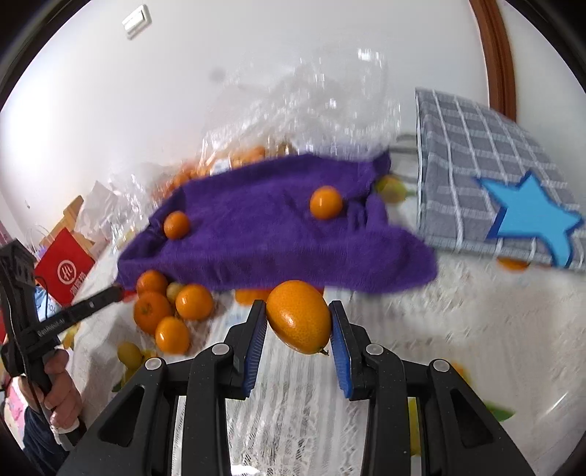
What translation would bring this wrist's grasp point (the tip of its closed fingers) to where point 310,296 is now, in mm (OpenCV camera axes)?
(5, -13, -18)

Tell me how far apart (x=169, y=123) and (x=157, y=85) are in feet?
0.39

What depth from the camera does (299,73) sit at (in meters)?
0.35

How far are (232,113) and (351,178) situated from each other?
12.25 inches

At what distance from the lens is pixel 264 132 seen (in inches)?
15.91

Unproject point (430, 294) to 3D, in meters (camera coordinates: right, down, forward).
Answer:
(0.101, 0.034, 0.147)

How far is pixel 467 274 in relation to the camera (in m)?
0.14

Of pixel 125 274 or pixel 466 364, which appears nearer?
pixel 466 364

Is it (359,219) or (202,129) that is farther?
(202,129)

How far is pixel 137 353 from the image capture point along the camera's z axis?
161 mm

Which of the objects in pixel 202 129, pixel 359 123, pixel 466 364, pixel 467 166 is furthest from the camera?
pixel 202 129

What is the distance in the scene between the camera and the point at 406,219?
0.701 ft

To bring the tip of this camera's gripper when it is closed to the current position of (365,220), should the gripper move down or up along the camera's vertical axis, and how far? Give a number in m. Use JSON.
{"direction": "up", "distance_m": 0.064}

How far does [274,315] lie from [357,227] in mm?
133

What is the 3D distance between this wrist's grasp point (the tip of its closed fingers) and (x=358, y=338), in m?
0.05

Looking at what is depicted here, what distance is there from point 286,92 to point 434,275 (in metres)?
0.39

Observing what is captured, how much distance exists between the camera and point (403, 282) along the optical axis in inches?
6.09

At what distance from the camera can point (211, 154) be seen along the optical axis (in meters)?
0.44

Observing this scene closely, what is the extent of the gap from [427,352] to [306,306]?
91mm

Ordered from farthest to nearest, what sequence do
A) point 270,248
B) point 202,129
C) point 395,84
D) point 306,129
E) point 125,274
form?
point 202,129 > point 395,84 > point 306,129 > point 125,274 > point 270,248

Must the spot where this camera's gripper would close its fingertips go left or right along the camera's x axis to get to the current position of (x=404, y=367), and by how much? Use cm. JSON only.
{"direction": "right", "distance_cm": 3.9}

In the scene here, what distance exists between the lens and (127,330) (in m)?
0.20

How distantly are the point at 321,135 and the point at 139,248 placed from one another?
321 millimetres

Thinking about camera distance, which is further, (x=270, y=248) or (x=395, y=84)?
(x=395, y=84)

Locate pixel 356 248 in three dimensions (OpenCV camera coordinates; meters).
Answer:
(0.042, -0.001, 0.155)

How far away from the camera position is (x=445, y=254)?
0.16 meters

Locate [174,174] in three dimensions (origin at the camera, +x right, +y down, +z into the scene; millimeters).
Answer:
(-283, -173, 444)
